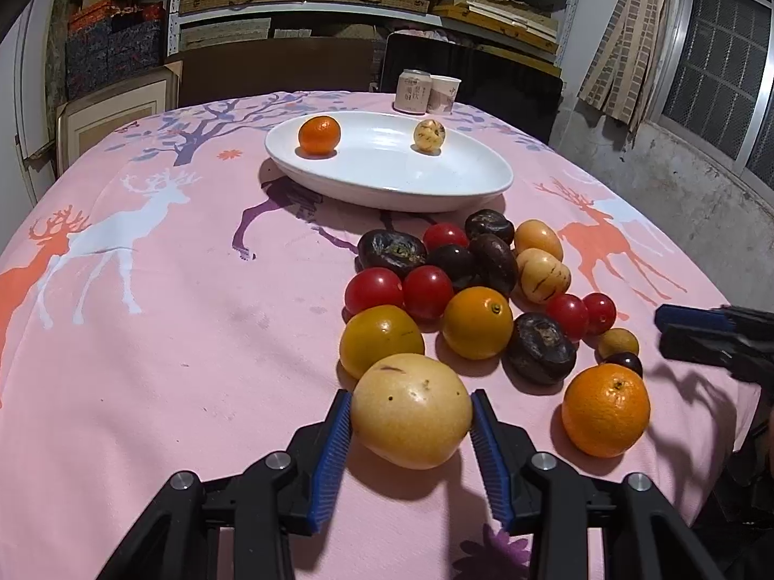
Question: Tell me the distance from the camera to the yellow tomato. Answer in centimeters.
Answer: 13.6cm.

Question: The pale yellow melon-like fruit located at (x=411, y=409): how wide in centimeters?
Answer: 4.1cm.

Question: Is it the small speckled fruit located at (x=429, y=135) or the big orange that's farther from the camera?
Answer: The small speckled fruit.

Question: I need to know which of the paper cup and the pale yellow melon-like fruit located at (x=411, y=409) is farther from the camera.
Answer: The paper cup.

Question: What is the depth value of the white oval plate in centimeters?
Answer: 31.8cm.

